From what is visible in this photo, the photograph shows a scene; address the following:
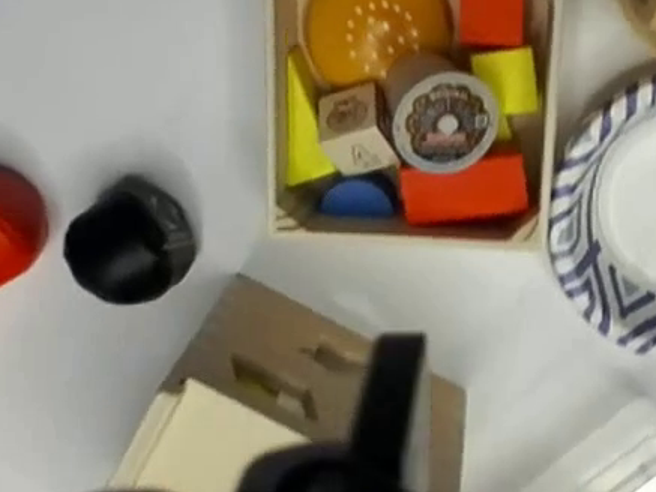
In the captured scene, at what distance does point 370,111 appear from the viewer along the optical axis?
0.526 m

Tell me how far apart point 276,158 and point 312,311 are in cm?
11.4

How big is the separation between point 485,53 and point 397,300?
0.152 meters

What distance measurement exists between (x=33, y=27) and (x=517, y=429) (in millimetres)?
330

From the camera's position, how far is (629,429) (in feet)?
1.982

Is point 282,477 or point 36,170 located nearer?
point 282,477

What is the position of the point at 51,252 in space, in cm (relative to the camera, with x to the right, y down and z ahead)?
(-14.4, 0.4, 62.0)

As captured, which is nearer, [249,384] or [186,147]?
[249,384]

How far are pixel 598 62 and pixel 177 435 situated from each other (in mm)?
270

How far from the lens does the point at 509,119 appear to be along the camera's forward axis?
547 millimetres

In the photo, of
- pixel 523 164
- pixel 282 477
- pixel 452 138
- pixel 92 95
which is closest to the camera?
pixel 282 477

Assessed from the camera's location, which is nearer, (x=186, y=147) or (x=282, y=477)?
(x=282, y=477)

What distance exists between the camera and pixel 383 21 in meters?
0.530

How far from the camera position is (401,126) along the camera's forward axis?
500mm

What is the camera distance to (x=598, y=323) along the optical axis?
0.546 metres

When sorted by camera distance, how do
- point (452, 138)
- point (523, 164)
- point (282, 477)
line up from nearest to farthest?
point (282, 477), point (452, 138), point (523, 164)

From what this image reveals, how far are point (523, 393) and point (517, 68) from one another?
0.192 meters

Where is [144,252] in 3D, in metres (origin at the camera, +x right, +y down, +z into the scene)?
(-0.087, 0.003, 0.558)

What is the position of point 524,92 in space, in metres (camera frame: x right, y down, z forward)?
(0.094, -0.074, 0.519)

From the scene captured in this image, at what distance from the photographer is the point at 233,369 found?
1.729ft

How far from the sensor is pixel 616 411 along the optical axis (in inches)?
23.71

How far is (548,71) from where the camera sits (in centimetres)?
49.3

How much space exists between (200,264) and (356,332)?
0.091 meters
